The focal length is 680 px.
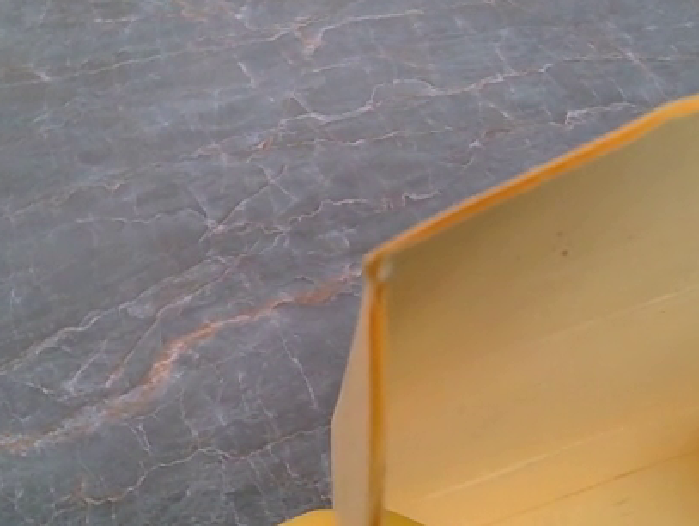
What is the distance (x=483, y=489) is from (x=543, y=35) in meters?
0.271

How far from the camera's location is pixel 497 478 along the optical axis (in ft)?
0.584

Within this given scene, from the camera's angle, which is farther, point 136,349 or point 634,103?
point 634,103

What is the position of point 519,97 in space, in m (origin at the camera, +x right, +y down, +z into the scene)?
(0.083, -0.080, 0.333)

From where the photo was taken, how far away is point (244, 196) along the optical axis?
0.948ft

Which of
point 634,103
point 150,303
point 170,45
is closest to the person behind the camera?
point 150,303

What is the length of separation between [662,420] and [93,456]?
6.87 inches

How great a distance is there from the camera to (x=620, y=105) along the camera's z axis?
330mm

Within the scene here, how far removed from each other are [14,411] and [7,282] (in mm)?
59

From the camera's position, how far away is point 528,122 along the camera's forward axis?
0.321 metres

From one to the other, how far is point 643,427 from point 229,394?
0.130 meters

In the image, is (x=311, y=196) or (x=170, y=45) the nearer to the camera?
(x=311, y=196)

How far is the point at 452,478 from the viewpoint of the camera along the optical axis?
6.30 inches

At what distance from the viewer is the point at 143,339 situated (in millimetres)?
243

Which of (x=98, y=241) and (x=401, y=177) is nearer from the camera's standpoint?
(x=98, y=241)

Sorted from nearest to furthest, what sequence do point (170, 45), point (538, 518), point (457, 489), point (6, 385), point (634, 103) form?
point (457, 489), point (538, 518), point (6, 385), point (634, 103), point (170, 45)

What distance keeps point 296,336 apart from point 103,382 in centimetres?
6.9

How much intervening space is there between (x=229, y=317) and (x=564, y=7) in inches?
10.57

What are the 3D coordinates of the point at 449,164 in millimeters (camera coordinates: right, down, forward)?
(44, -43, 303)

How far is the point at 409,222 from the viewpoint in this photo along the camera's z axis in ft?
0.920

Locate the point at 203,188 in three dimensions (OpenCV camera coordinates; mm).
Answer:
(-63, -32, 293)

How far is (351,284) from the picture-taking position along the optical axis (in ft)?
0.850

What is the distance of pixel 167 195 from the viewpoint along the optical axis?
11.40 inches
